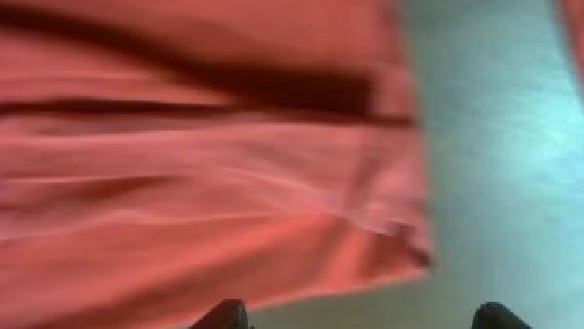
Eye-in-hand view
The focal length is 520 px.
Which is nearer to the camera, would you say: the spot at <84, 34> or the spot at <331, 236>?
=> spot at <84, 34>
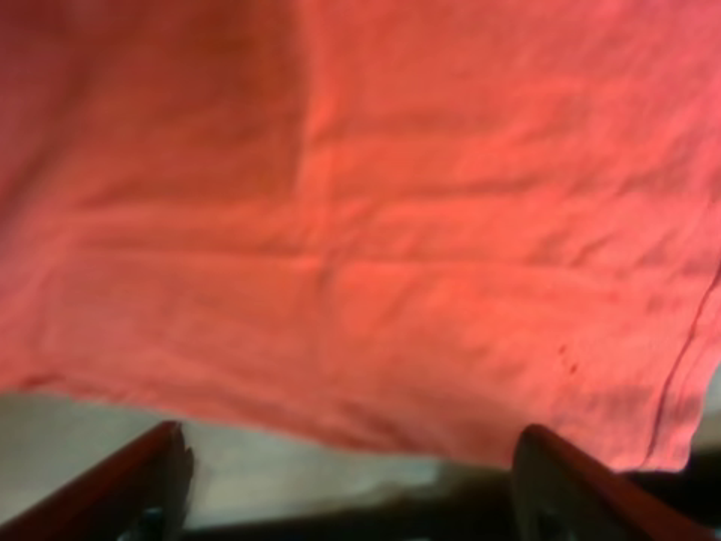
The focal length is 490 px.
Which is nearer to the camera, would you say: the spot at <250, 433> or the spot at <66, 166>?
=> spot at <66, 166>
